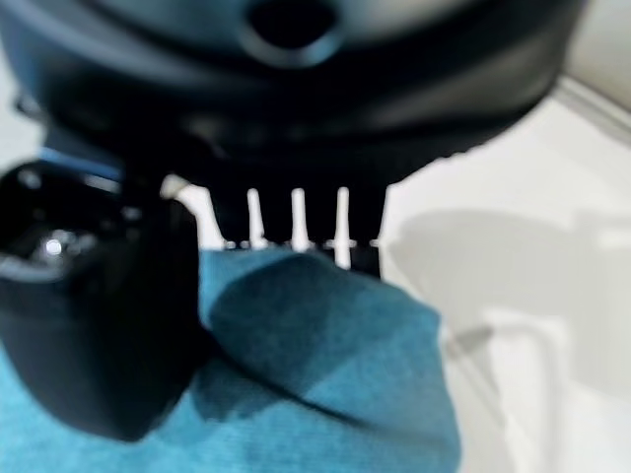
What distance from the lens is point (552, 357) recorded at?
0.18 m

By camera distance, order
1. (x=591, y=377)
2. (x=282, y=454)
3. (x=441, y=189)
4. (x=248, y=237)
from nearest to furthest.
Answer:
(x=282, y=454) → (x=248, y=237) → (x=591, y=377) → (x=441, y=189)

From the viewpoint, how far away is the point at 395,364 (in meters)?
0.08

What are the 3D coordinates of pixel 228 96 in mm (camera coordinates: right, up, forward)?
(-14, 25, 48)

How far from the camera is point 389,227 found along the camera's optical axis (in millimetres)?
276

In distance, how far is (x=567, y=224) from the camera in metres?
0.20

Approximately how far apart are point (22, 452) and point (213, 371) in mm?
44

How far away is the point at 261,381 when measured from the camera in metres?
0.07

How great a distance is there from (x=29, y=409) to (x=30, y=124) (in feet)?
1.60

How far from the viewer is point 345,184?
0.294 feet

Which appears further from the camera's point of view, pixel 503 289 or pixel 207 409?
pixel 503 289

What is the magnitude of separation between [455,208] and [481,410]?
150 millimetres

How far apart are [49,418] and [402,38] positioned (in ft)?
0.34

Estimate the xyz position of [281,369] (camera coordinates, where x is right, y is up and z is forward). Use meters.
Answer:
(-0.009, -0.031, 0.076)

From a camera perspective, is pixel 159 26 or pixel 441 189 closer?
pixel 159 26

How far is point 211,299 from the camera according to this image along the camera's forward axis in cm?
8.3

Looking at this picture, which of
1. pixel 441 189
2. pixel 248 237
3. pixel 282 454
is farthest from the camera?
pixel 441 189

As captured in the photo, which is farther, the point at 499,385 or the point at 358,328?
the point at 499,385

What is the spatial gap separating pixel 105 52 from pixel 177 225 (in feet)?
0.10

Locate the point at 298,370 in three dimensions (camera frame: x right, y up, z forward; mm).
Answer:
(-4, -32, 76)

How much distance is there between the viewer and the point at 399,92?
4.9 centimetres

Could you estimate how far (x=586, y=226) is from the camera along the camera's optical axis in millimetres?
196

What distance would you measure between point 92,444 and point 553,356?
0.750ft
